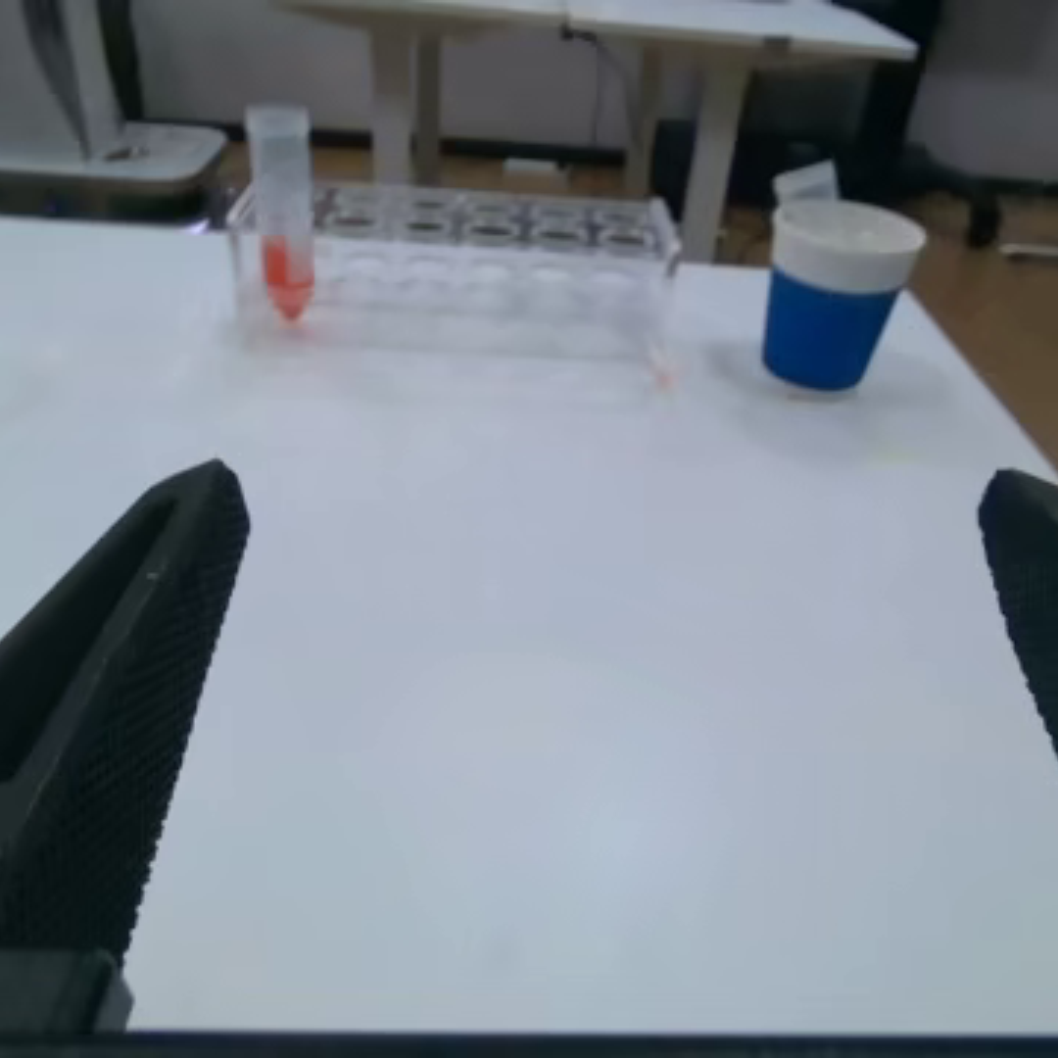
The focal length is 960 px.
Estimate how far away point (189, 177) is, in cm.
208.3
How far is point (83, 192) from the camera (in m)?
2.070
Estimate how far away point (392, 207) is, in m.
0.544
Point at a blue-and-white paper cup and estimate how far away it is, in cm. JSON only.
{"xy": [847, 263], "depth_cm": 48.0}
